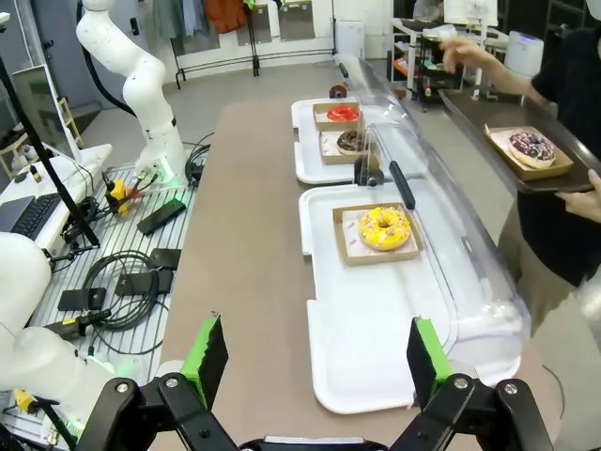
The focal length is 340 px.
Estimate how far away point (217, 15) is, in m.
3.184
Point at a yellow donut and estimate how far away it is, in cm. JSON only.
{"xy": [385, 229], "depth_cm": 59.6}
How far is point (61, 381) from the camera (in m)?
0.396
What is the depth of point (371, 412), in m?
0.407
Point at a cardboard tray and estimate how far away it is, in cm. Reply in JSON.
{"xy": [411, 248], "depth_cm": 58.4}
